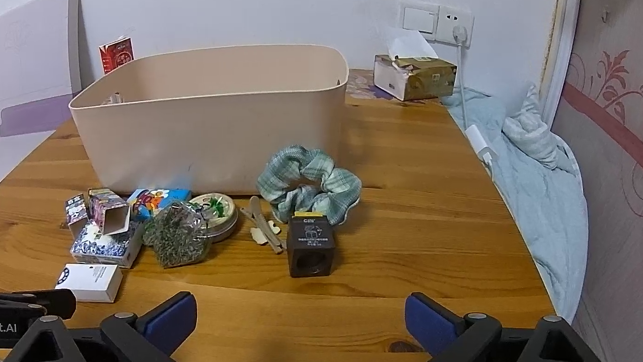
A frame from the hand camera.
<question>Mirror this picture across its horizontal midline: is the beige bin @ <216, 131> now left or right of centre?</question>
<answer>left</answer>
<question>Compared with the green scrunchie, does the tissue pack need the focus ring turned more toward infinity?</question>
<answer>yes</answer>
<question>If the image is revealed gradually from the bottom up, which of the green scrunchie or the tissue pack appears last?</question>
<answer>the tissue pack</answer>
